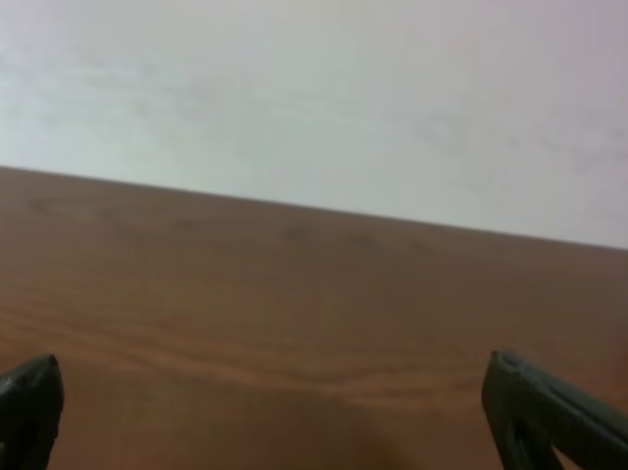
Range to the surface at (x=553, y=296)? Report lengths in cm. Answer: 51.3 centimetres
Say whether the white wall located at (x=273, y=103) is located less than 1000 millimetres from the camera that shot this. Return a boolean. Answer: True
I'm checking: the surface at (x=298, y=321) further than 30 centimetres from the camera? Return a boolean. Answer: True
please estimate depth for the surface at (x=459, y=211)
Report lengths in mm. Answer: 630 millimetres
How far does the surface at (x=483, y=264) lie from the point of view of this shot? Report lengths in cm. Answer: 55.4 centimetres
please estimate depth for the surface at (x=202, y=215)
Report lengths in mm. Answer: 553 millimetres
